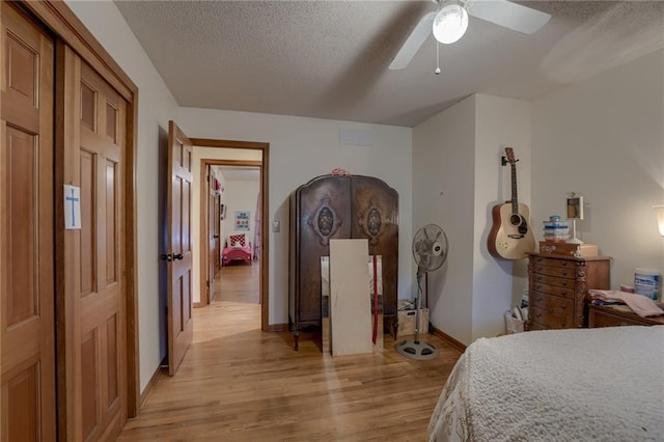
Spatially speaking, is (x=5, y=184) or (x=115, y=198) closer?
(x=5, y=184)

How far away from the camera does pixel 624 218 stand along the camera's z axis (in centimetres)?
208

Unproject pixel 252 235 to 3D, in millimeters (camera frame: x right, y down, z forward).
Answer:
(-2373, 419, 8492)

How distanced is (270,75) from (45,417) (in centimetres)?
236

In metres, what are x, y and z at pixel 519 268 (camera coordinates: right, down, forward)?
(1.81, 0.46, 2.74)

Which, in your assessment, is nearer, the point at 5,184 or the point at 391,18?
the point at 5,184

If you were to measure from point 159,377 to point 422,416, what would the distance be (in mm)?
1977

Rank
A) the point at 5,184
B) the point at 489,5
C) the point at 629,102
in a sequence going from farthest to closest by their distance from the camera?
1. the point at 629,102
2. the point at 489,5
3. the point at 5,184

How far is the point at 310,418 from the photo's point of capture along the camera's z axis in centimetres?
179

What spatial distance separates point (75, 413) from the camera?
3.99ft

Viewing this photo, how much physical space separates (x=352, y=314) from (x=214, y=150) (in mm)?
2947

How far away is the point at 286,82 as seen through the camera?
2.41 metres

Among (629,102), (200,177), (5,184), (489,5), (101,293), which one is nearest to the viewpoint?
(5,184)

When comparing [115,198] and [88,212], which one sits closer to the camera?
[88,212]

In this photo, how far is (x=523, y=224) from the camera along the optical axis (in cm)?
258

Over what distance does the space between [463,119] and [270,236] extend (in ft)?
7.61

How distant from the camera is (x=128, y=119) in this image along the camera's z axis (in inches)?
68.9

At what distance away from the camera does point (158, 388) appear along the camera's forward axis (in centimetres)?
210

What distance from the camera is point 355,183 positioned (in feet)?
9.45

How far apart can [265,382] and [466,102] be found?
9.90 feet

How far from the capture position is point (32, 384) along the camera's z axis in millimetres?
1053

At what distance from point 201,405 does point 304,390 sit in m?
0.70

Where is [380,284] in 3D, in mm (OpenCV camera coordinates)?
(490, 648, 2883)
